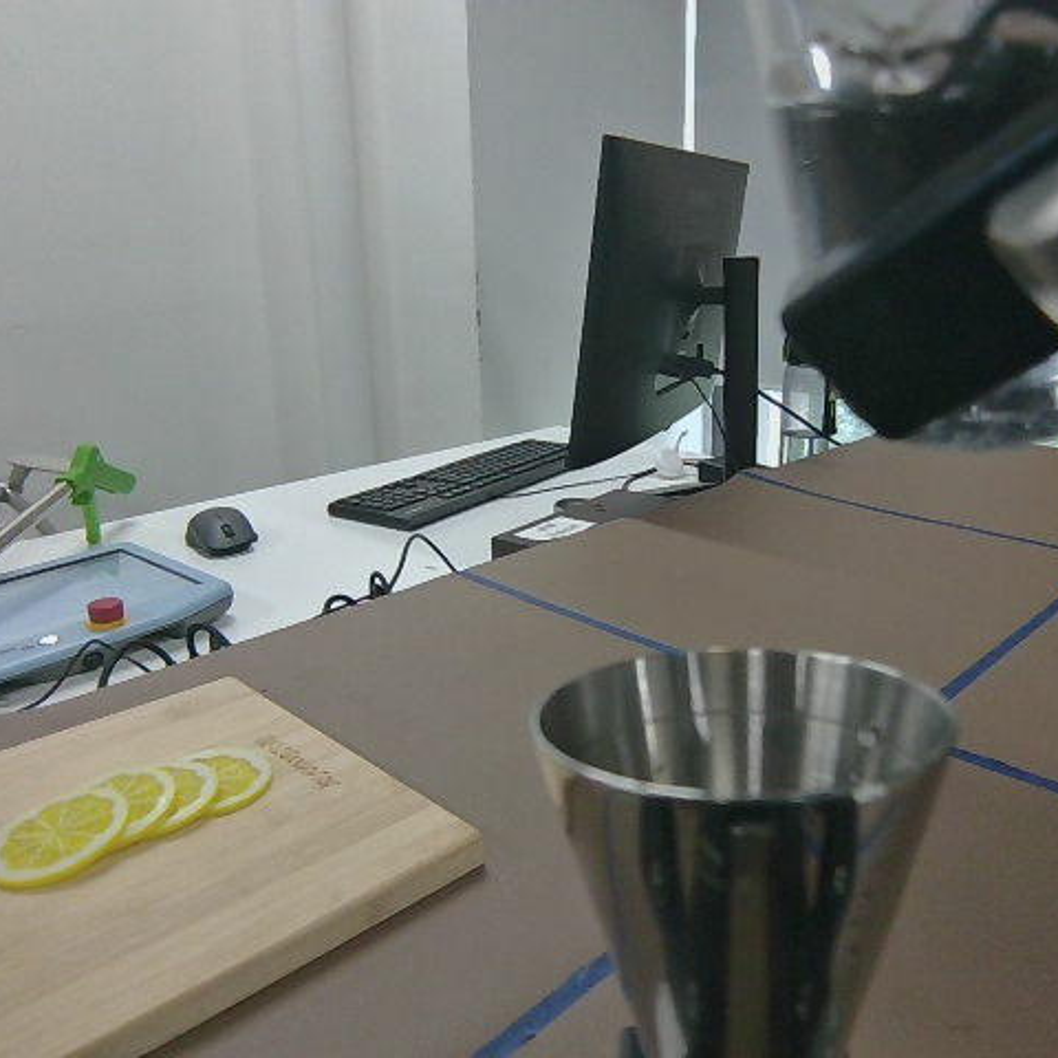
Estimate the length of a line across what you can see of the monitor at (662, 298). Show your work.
Actual span ≈ 32.3 cm
Edges: (662, 146), (662, 428)
Apparent span = 428 - 146 = 282 px
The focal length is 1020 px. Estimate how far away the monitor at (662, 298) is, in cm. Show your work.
Distance = focal length * actual span / apparent span = 1020 * 32.3 / 282 = 116.8 cm
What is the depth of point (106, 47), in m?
2.30
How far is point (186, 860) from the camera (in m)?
0.44
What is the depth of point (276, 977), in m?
0.40
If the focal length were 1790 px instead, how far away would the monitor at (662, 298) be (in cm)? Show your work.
Distance = focal length * actual span / apparent span = 1790 * 32.3 / 282 = 205.0 cm
